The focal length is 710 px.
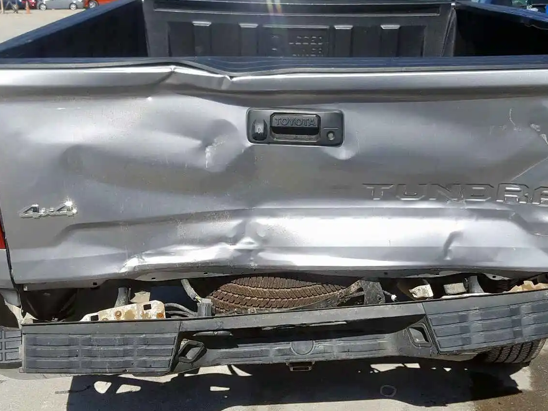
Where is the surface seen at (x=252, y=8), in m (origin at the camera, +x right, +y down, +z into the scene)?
(-0.14, -1.24, 4.47)

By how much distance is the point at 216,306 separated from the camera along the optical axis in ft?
9.38

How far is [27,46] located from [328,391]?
2.10m

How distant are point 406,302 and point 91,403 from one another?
1.77 meters

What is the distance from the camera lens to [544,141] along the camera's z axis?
242cm

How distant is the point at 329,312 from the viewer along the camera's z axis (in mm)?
2605

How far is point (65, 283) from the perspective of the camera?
8.52ft

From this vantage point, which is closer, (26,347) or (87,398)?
(26,347)

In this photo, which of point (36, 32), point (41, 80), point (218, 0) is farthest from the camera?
point (218, 0)

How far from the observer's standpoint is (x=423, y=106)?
7.86ft

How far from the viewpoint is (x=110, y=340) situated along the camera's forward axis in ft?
8.53

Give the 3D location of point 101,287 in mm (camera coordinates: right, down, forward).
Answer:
(-650, 308, 2728)

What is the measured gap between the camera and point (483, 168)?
8.06 ft

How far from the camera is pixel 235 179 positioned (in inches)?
97.3

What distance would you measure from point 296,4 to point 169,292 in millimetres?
1961

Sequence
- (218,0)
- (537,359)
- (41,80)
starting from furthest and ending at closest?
(218,0) > (537,359) > (41,80)

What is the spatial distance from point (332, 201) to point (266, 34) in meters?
2.21

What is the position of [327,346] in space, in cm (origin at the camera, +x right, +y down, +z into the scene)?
(20, 53, 269)

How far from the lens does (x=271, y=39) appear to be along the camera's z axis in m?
4.44

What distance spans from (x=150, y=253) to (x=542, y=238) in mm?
1407

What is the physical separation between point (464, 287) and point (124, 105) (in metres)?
1.51

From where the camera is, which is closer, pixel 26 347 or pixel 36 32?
pixel 26 347
